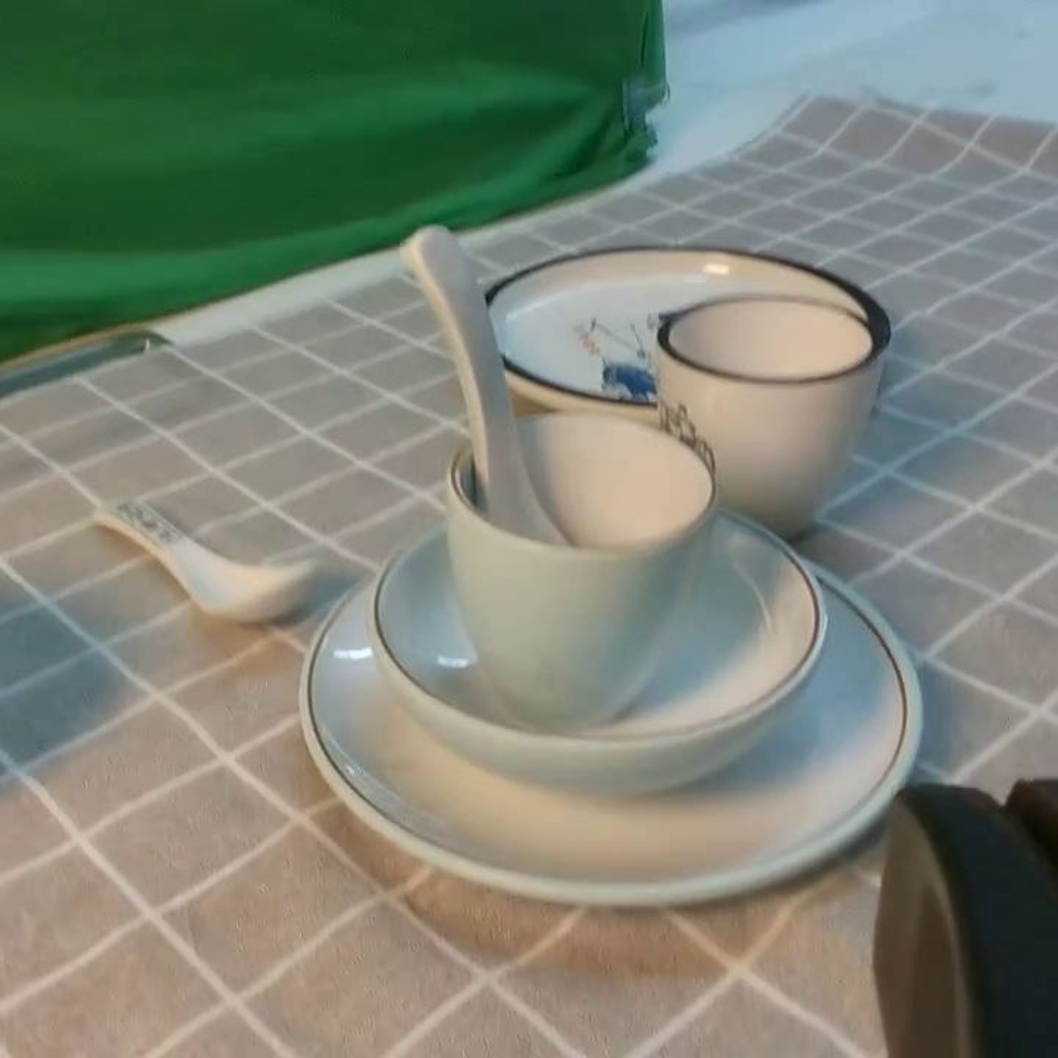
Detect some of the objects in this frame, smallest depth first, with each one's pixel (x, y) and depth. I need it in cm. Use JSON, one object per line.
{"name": "white ceramic spoon", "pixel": [435, 257], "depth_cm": 34.4}
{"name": "white cup", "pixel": [569, 634], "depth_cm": 35.2}
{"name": "white plate", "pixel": [842, 750], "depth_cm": 37.5}
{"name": "white bowl", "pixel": [753, 629], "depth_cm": 39.5}
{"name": "white cup", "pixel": [778, 394], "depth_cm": 43.6}
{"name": "white ceramic spoon", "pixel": [225, 588], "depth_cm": 46.1}
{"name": "white plate", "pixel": [575, 332], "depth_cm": 64.4}

